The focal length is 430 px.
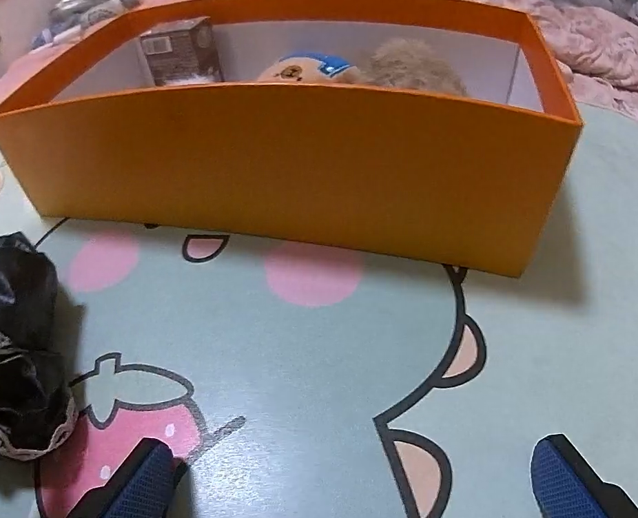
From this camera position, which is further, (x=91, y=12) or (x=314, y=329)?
(x=91, y=12)

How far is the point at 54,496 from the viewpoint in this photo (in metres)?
0.101

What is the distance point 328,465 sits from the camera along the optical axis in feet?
0.350

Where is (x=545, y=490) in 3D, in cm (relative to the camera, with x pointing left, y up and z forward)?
(-5.8, -5.8, 8.6)

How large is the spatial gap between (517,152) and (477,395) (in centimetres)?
7.2

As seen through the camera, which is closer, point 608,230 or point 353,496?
point 353,496

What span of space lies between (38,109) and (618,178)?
0.919ft

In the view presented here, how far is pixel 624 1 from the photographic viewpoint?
675 millimetres

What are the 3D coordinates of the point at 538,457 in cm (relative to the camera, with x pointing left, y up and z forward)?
(-5.8, -5.1, 9.2)

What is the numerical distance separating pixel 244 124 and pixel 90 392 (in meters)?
0.102

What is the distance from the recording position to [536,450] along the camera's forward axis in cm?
9.4

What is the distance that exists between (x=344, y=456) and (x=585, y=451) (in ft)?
0.245

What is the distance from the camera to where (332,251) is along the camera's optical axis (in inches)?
6.29

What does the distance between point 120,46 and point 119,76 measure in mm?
21

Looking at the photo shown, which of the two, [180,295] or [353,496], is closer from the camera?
[353,496]

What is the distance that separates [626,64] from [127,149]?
838 mm

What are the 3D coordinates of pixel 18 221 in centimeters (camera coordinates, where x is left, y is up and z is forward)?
(17.3, 2.8, 20.0)

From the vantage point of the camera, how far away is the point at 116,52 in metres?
0.226

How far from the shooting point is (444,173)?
0.119 m

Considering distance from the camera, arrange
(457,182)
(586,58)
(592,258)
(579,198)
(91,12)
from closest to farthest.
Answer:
(457,182) < (592,258) < (579,198) < (586,58) < (91,12)

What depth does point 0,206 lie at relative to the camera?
215mm

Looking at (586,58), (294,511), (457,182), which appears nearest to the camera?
(294,511)

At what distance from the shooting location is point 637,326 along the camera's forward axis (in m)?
0.127
